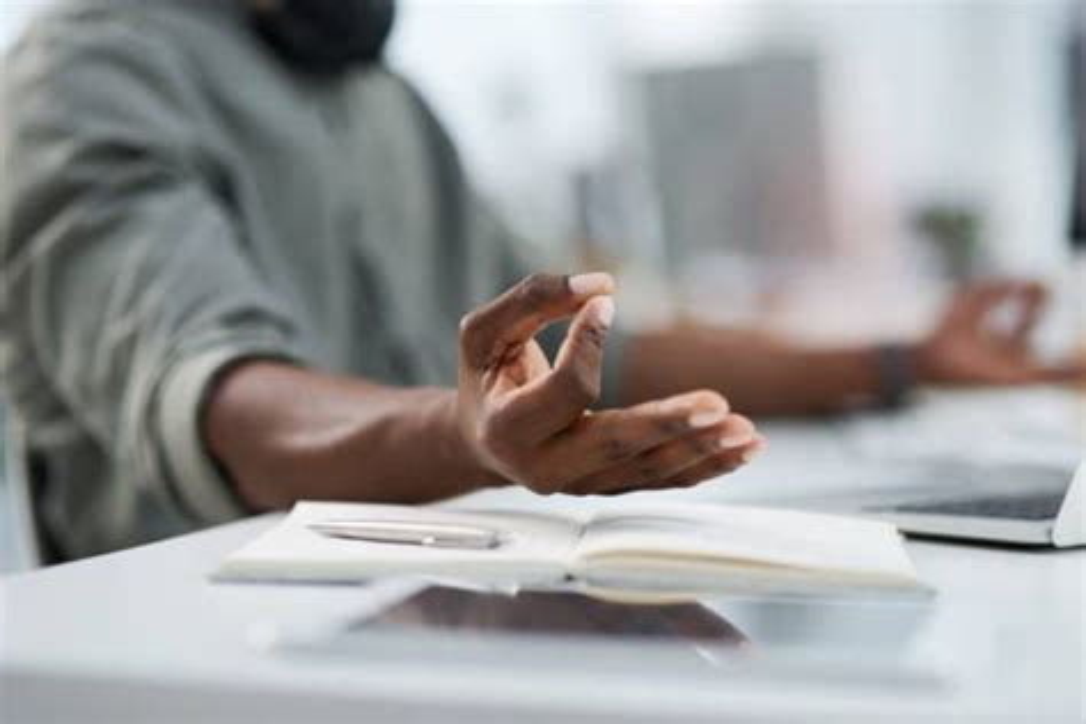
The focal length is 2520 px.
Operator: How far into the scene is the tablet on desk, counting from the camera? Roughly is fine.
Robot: I'd say 1.3 metres.
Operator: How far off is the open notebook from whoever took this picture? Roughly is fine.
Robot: About 1.4 metres from the camera.
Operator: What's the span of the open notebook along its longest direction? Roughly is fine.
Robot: It measures roughly 0.4 metres.
